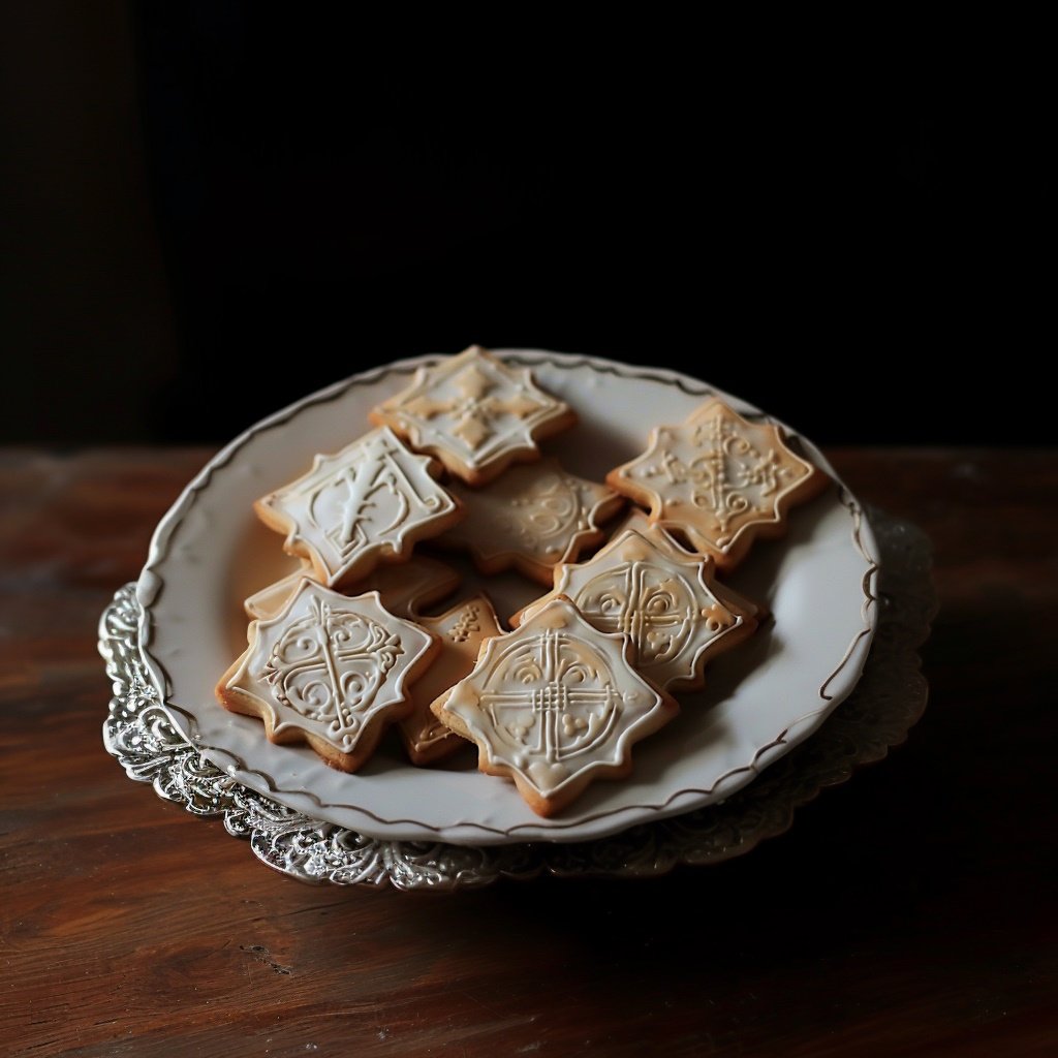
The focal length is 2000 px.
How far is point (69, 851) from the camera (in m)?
0.70
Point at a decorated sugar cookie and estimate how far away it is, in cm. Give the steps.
Location: (653, 608)
Opposite edges: (562, 565), (736, 644)
Size in the image = √((736 − 562)² + (644 − 565)²) = 191 px
Real size ≈ 6.6 cm
Depth = focal length × real size / size in the image = 2000 × 6.6 / 191 = 69.1 cm
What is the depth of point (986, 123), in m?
0.91
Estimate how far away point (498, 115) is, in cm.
90.9
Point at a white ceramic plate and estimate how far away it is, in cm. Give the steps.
Location: (460, 795)
Opposite edges: (143, 604), (868, 635)
Size in the image = √((868 − 143)² + (635 − 604)²) = 726 px
Real size ≈ 25.3 cm
Depth = focal length × real size / size in the image = 2000 × 25.3 / 726 = 69.7 cm
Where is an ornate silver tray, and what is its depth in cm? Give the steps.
Location: (614, 852)
Opposite edges: (131, 777), (919, 713)
Size in the image = √((919 − 131)² + (777 − 713)²) = 791 px
Real size ≈ 25.8 cm
Depth = focal length × real size / size in the image = 2000 × 25.8 / 791 = 65.2 cm
